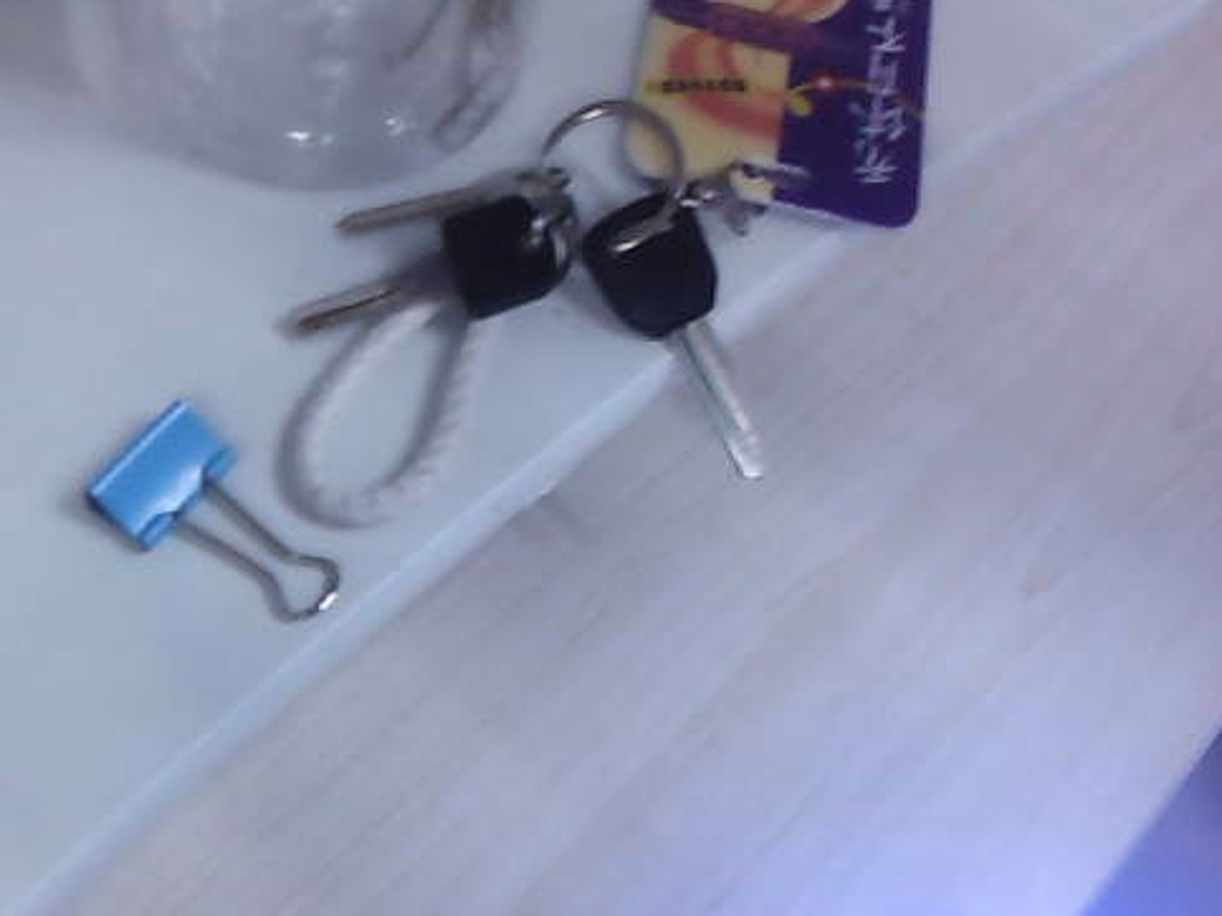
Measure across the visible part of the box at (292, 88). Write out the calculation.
Physical size ≈ 9.5 cm
Edges: (87, 88), (512, 88)
Apparent size = 512 − 87 = 425 px
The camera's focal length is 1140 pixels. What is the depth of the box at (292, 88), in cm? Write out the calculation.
Depth = focal length × physical size / apparent size = 1140 × 9.5 / 425 = 25.5 cm
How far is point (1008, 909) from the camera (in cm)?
27.0
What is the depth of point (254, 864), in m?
0.256
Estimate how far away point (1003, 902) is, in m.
0.271
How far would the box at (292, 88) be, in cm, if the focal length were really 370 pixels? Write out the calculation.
Depth = focal length × physical size / apparent size = 370 × 9.5 / 425 = 8.3 cm
